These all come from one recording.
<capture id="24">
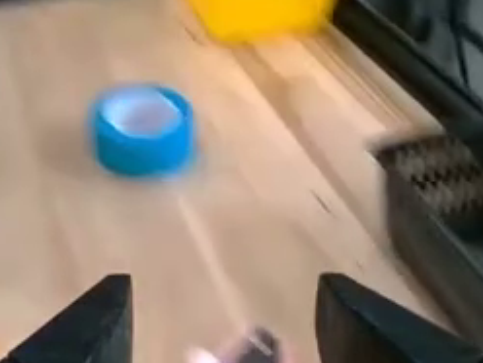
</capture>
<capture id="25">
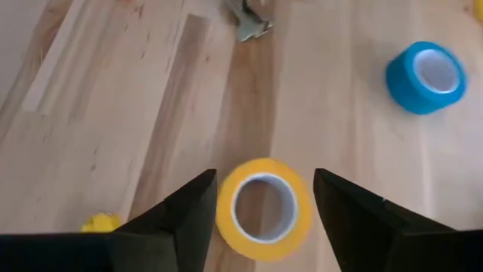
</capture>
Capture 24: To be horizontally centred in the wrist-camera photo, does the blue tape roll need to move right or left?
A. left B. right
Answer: B
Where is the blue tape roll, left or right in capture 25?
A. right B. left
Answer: A
